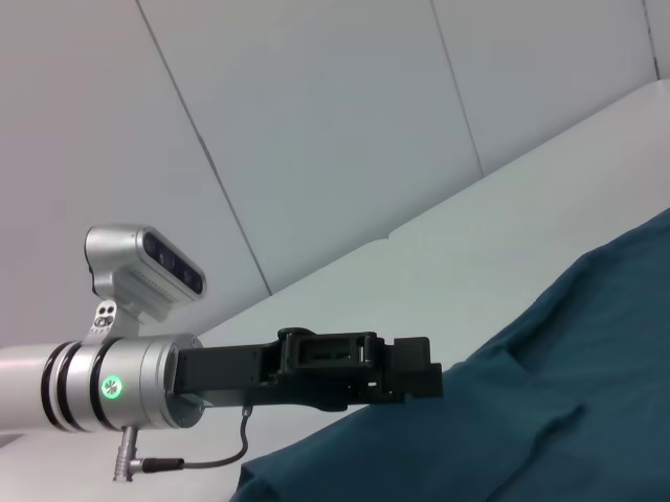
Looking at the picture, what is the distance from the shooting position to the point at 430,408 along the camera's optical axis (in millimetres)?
457

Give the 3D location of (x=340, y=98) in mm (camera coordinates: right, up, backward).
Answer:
(0, 214, -876)

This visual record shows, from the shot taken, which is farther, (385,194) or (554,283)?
(385,194)

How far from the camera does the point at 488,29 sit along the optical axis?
0.951 metres

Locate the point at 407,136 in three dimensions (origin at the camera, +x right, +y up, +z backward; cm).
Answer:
(9.8, 17.3, -92.9)

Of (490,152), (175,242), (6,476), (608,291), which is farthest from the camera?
(490,152)

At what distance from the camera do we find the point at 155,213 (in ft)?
2.611

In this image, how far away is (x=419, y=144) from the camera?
36.96 inches

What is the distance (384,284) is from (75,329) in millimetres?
380

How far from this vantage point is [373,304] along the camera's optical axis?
2.290ft

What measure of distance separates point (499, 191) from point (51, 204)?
1.883ft

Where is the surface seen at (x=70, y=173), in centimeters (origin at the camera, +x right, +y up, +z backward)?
(-31.5, 9.5, -74.7)

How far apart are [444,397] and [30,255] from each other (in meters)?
0.528

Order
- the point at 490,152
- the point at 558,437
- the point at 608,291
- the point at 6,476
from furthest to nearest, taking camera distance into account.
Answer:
the point at 490,152 > the point at 6,476 > the point at 608,291 > the point at 558,437

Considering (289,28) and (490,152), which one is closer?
(289,28)

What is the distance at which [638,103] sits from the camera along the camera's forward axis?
39.90 inches

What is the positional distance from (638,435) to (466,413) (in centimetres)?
11.0

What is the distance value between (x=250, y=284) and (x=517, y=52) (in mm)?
541

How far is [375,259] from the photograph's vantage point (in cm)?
82.7

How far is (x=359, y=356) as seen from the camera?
373 mm

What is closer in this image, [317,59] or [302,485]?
[302,485]

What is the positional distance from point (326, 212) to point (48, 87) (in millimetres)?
376

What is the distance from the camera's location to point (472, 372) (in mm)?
477
